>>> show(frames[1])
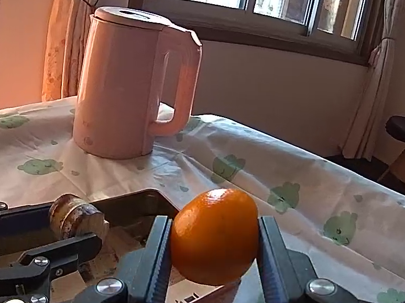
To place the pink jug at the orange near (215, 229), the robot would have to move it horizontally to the right in the image.
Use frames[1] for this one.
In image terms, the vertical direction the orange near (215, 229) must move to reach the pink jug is up.
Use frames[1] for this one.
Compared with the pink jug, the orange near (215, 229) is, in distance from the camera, closer.
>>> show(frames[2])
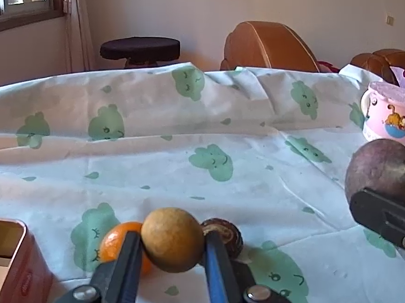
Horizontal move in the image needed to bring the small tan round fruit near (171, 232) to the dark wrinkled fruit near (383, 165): right.
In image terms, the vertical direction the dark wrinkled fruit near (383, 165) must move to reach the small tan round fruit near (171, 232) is down.
